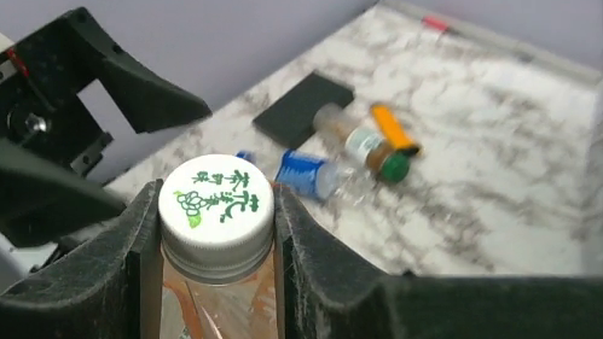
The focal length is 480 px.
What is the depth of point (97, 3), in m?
0.76
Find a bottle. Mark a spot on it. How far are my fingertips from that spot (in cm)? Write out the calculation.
Where the fingertips would meet: at (226, 194), depth ≈ 14.9 cm
Bottle: at (364, 144), depth ≈ 68.9 cm
Forward = object depth - fingertip depth = 68.9 - 14.9 = 54.0 cm
Right of the fingertips ≈ 17.8 cm
Down from the fingertips ≈ -0.3 cm
Straight-line distance = √(forward² + right² + down²) = √(54.0² + 17.8² + (-0.3)²) = 56.9 cm
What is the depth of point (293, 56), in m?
1.02
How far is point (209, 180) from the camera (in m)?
0.12
